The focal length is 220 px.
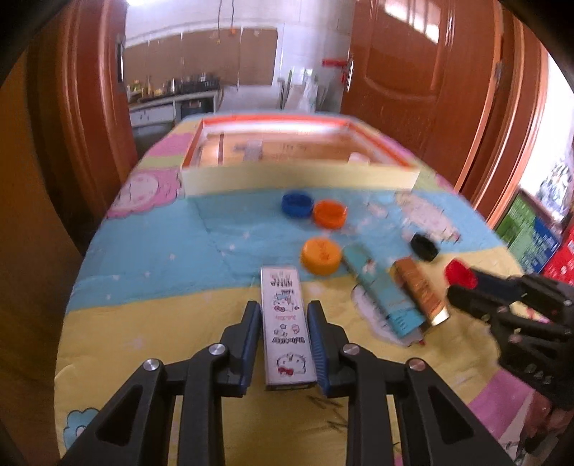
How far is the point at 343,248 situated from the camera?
0.16 metres

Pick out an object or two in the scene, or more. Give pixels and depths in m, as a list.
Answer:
- cloth [144,251]: 0.150 m
- white box [287,330]: 0.108 m

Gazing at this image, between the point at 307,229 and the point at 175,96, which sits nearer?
the point at 307,229

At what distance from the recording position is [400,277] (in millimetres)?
147

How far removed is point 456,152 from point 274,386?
0.74 metres

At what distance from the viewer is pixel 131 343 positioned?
0.10m

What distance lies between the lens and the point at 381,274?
0.14 meters

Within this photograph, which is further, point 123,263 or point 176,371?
point 123,263

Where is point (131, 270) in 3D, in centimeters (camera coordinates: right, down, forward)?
(-11.6, 1.5, 13.7)

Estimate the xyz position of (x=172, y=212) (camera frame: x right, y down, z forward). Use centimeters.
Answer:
(-10.7, -3.6, 18.7)

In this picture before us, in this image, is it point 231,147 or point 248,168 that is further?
point 231,147

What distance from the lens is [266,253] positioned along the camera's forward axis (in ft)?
0.53

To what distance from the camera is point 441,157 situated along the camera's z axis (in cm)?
52.7

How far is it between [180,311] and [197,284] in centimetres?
2.2

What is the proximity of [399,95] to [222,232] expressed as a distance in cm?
88.4

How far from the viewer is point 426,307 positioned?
122 millimetres

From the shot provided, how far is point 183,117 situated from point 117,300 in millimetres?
1841

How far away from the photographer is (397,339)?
121 mm
